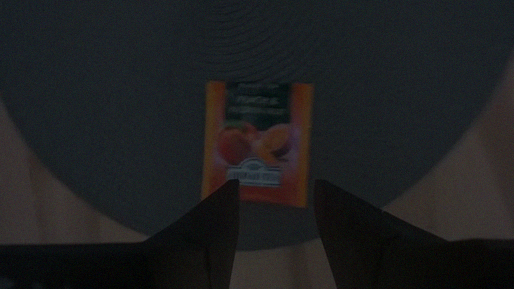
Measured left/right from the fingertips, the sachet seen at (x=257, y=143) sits 9 mm to the left.
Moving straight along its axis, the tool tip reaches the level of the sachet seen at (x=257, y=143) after 58 mm.
